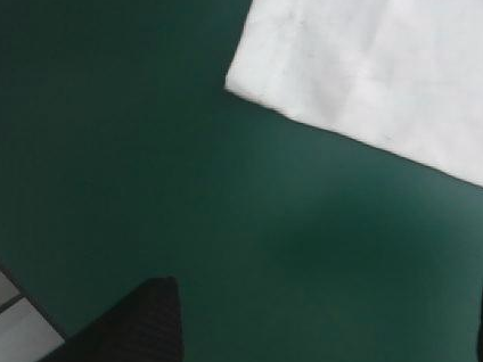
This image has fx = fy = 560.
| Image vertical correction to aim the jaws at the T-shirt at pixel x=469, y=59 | up |
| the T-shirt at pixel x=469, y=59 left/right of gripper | right |
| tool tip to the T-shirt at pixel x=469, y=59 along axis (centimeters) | 12.7 |
